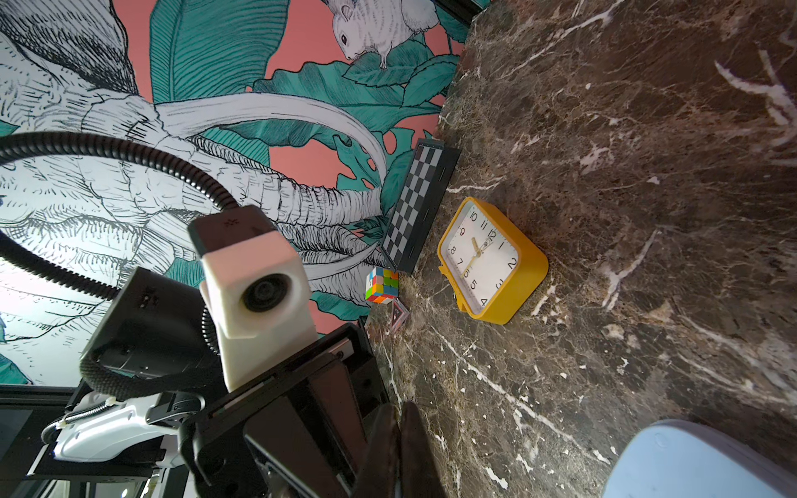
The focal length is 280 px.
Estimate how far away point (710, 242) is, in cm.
19.5
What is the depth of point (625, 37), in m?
0.280
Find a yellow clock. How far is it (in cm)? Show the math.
Location: (494, 267)
Edges: (455, 297), (515, 226)
Apparent size = √((515 − 455)² + (297 − 226)²) = 93 px
Real size ≈ 10.8 cm
Depth = focal length × real size / apparent size = 280 × 10.8 / 93 = 32.5 cm
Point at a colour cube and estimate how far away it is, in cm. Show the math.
Location: (383, 279)
Edges: (366, 284), (398, 286)
Apparent size = √((398 − 366)² + (286 − 284)²) = 32 px
Real size ≈ 6.9 cm
Depth = focal length × real size / apparent size = 280 × 6.9 / 32 = 60.4 cm
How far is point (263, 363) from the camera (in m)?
0.144
